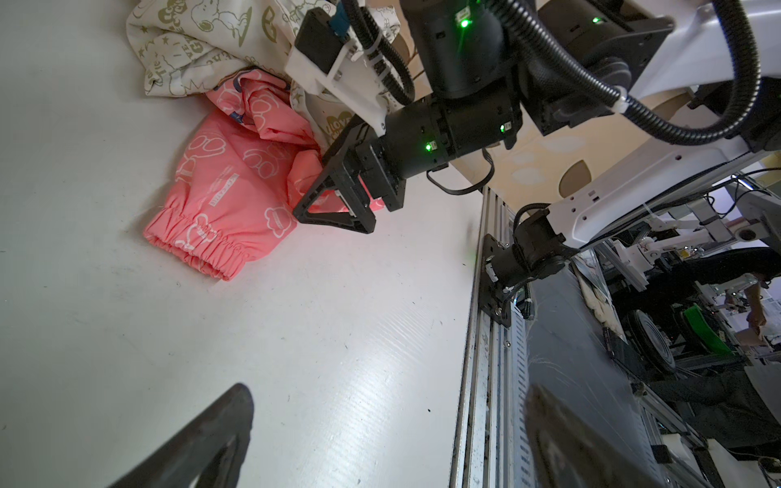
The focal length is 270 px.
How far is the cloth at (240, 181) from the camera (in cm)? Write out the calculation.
Physical size ≈ 21.3 cm
Edges: (200, 271), (286, 83)
Apparent size = sqrt((286 - 200)^2 + (271 - 83)^2) = 207 px
Depth = focal length * physical size / apparent size = 270 * 21.3 / 207 = 27.8 cm
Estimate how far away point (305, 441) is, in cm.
22.8
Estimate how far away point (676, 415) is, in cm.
66.2
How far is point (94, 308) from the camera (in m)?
0.196
